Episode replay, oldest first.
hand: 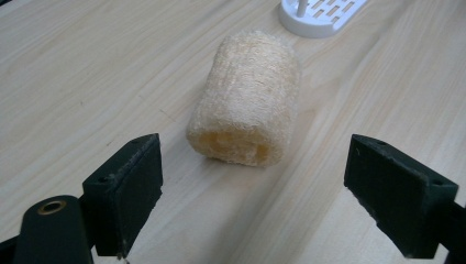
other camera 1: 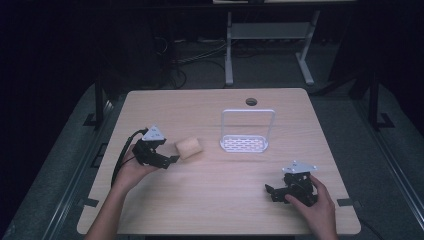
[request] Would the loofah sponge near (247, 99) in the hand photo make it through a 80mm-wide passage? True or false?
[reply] True
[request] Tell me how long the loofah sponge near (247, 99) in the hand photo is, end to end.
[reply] close to 85mm
